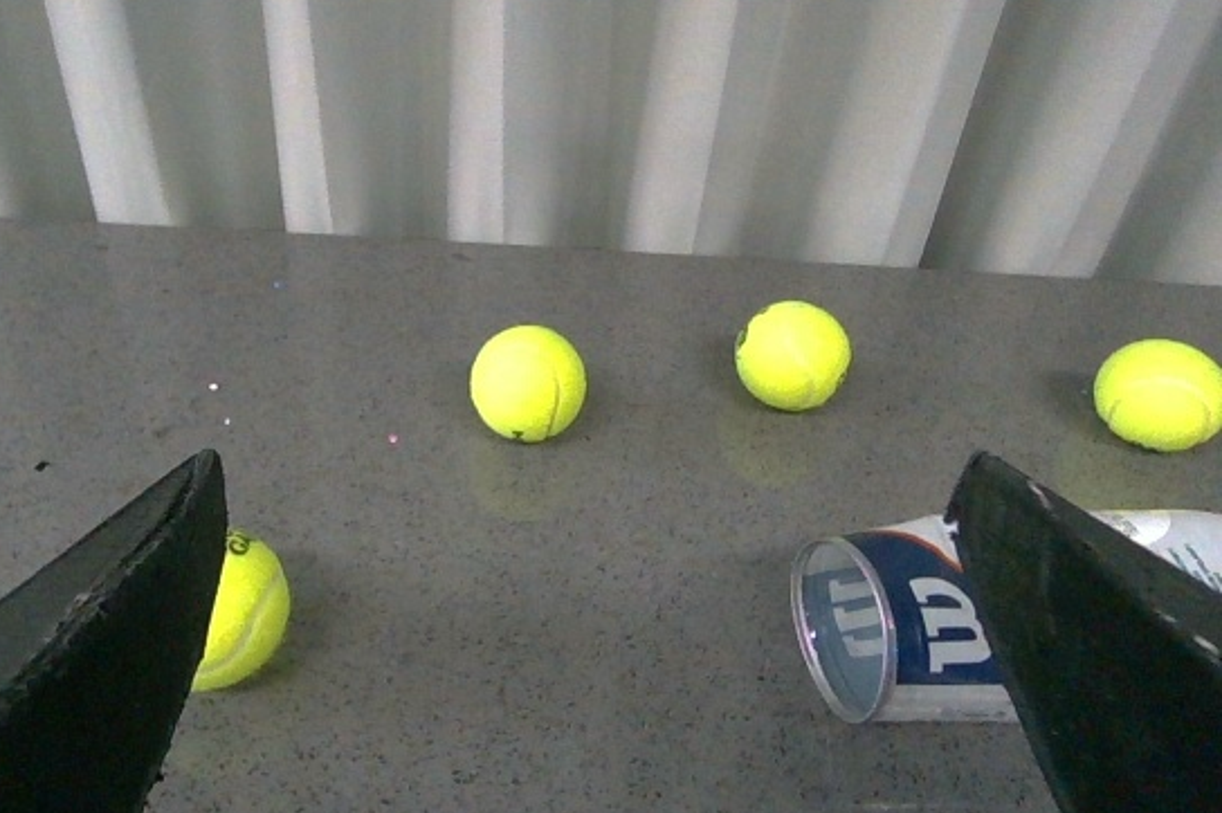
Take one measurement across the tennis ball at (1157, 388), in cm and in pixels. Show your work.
Real size ~ 6.7 cm
Edges: (1157, 340), (1157, 450)
Size in the image = 450 - 340 = 110 px
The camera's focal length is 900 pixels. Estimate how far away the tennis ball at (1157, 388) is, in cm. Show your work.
Distance from the camera = focal length * real size / size in the image = 900 * 6.7 / 110 = 54.8 cm
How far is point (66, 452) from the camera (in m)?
0.502
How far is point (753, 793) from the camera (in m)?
0.358
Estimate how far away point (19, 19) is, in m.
0.678
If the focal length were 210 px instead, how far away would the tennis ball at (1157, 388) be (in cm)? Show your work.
Distance from the camera = focal length * real size / size in the image = 210 * 6.7 / 110 = 12.8 cm
